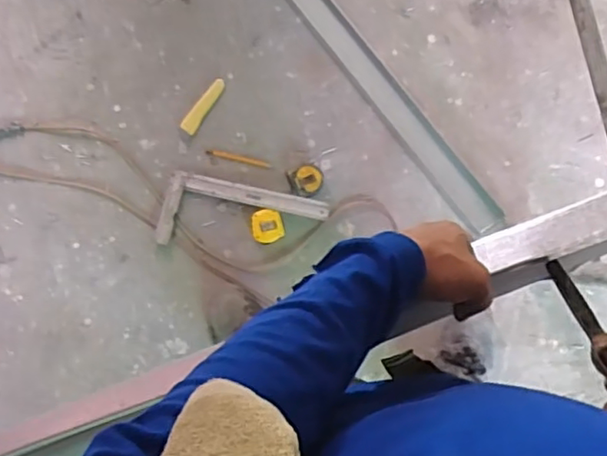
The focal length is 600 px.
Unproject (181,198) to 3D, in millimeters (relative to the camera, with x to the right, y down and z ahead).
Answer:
(-253, -61, 1241)

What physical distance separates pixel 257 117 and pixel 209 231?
10.29 inches

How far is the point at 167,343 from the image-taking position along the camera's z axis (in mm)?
1225

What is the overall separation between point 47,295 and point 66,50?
529 mm

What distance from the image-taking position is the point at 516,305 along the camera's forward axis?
126.2 cm

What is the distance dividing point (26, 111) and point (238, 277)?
0.590 meters

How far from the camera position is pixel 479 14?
127.7 cm

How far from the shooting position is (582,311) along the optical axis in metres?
0.519

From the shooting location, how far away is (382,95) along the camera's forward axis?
1.266m

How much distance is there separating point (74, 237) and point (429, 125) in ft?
2.542

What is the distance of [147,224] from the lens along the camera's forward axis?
1.241 meters

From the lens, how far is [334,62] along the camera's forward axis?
1283 mm

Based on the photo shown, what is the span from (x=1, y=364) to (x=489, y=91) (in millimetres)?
1157

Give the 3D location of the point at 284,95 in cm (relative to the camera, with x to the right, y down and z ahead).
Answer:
(-4.0, -28.3, 128.1)

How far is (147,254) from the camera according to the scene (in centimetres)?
124.2

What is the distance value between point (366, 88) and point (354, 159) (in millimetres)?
155

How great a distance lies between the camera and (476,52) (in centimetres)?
127.9

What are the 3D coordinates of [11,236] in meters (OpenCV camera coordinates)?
(-0.613, 0.018, 1.241)
